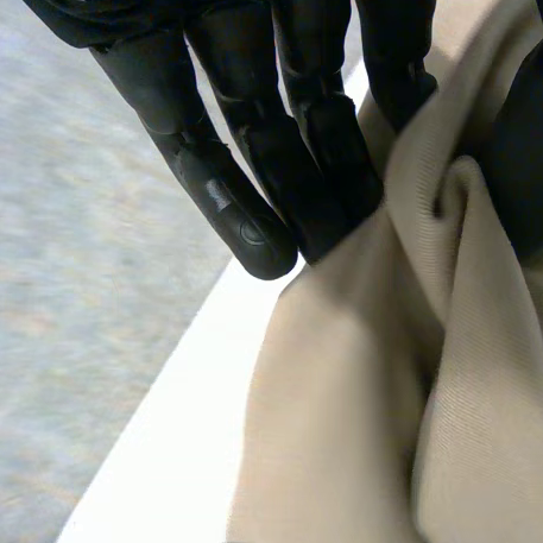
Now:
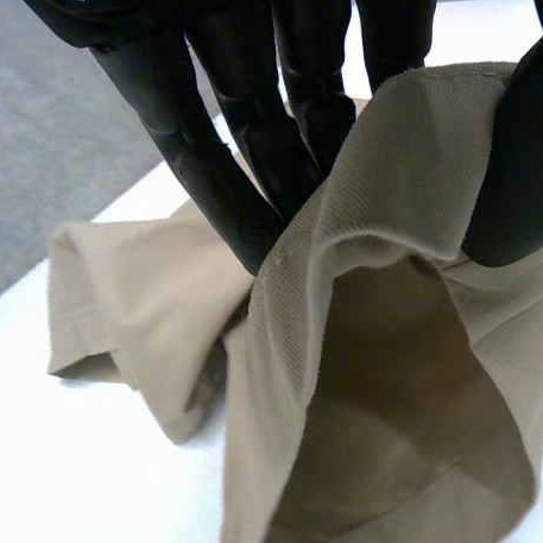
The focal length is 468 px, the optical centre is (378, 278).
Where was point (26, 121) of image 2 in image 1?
[146, 173]
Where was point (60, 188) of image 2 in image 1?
[194, 235]
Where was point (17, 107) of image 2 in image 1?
[134, 161]
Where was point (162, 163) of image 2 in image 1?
hidden
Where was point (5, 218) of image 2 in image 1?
[153, 281]
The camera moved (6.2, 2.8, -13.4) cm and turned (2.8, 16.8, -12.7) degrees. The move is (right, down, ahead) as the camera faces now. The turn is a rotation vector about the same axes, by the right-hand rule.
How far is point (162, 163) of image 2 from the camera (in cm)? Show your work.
In image 1: hidden, so can't triangulate
Depth by eye ≈ 68.3 cm
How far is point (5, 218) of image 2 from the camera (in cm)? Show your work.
In image 1: (153, 281)
Lens distortion: too large to triangulate
Depth by eye ≈ 57.6 cm
